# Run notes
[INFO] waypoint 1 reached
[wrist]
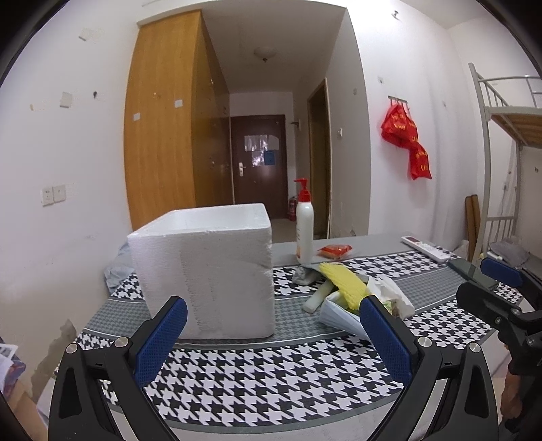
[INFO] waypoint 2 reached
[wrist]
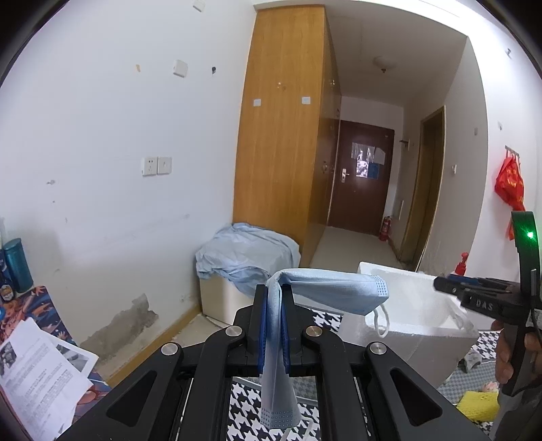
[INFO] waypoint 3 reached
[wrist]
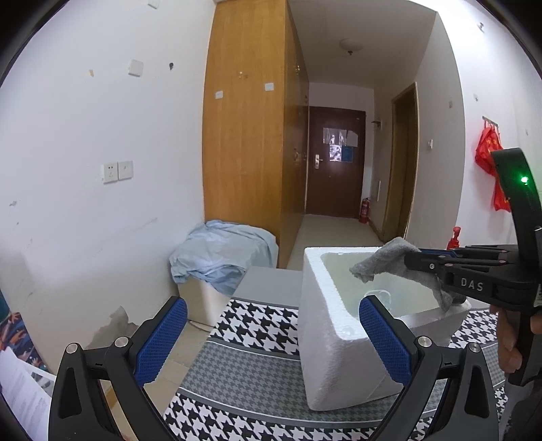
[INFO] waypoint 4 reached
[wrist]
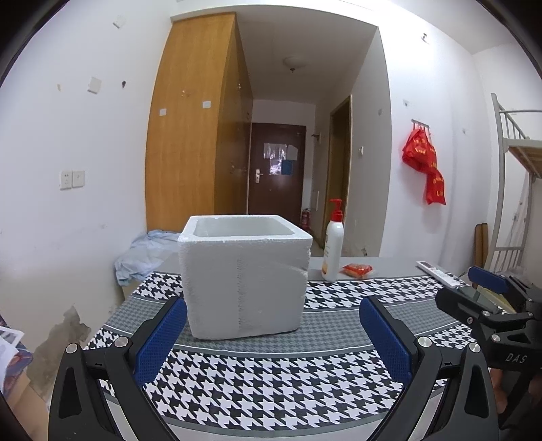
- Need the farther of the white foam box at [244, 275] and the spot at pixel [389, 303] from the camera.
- The spot at pixel [389, 303], it's more distant.
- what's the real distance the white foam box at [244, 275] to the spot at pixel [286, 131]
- My estimate is 395 cm.
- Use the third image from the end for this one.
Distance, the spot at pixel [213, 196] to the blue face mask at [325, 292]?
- Somewhere around 133 cm.
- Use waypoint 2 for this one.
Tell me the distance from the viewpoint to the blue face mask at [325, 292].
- The blue face mask at [325, 292] sits about 12 cm away.
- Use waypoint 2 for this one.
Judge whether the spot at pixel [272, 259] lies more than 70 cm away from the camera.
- Yes.
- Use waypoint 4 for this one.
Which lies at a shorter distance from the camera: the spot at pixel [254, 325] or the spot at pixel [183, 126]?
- The spot at pixel [254, 325] is the nearer one.
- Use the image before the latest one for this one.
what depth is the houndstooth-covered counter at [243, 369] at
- I'd say 27 cm.
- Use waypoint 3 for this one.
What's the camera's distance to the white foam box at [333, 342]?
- The camera is 15 cm from the white foam box at [333, 342].
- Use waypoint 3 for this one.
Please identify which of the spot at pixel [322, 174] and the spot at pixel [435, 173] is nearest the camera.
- Closer: the spot at pixel [435, 173]
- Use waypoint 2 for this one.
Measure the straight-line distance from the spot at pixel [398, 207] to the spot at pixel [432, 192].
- About 108 cm.
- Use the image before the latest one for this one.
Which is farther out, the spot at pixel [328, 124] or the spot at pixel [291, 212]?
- The spot at pixel [328, 124], I'd say.
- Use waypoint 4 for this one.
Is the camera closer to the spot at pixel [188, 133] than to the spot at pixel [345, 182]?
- Yes.
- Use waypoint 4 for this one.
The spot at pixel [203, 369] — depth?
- Depth: 23 cm.
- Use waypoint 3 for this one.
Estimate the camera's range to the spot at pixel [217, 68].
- Estimated at 112 cm.
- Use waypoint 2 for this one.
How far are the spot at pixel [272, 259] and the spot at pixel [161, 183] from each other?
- 74 cm or so.
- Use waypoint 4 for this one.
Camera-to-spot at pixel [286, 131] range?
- About 363 cm from the camera.
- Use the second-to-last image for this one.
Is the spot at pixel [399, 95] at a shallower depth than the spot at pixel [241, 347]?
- No.
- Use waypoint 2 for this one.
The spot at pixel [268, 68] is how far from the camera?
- Estimated at 119 cm.
